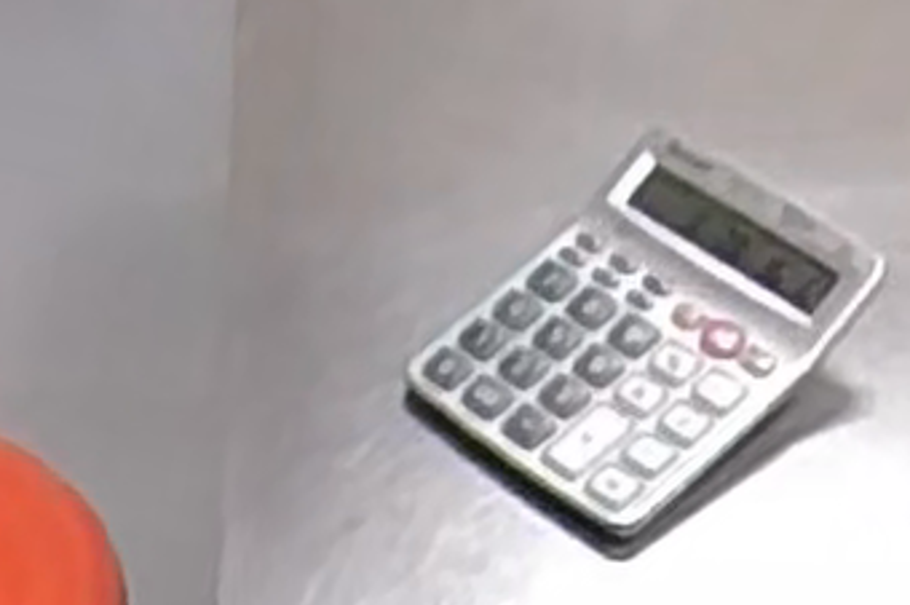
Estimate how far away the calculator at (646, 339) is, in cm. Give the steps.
Edges: (505, 471), (790, 201)
Actual size ≈ 16.7 cm
Size in pixels = √((790 − 505)² + (471 − 201)²) = 393 px
Focal length ≈ 2060 px
Depth = focal length × actual size / size in pixels = 2060 × 16.7 / 393 = 87.5 cm
